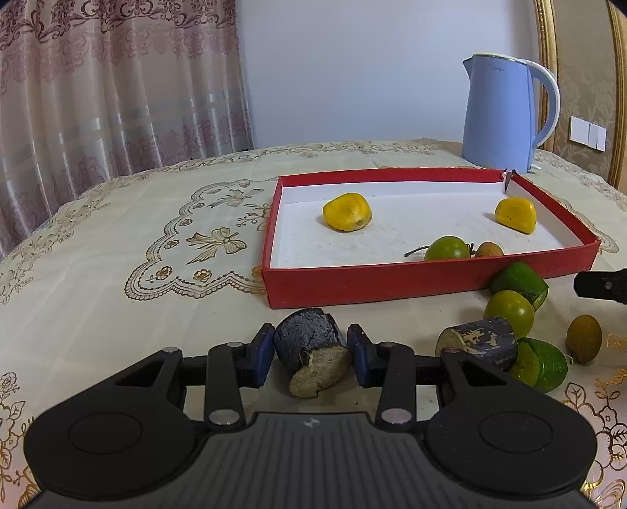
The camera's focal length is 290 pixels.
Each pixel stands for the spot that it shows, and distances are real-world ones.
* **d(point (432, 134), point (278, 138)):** 69.7 cm.
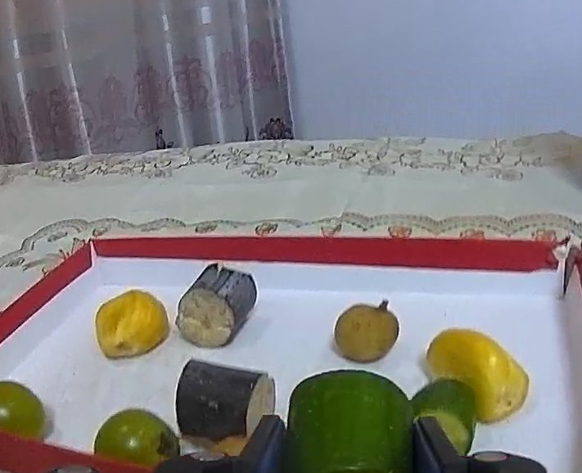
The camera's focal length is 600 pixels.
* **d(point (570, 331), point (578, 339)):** 1.5 cm.
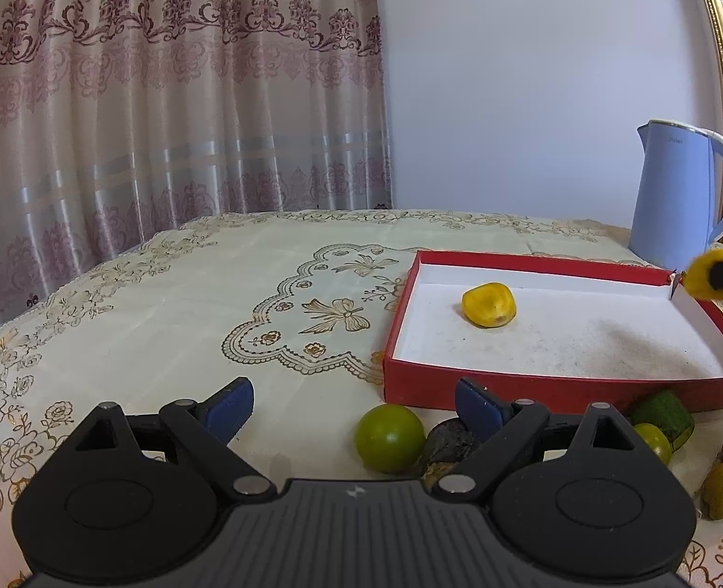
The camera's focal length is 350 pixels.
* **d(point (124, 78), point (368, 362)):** 85.5 cm.
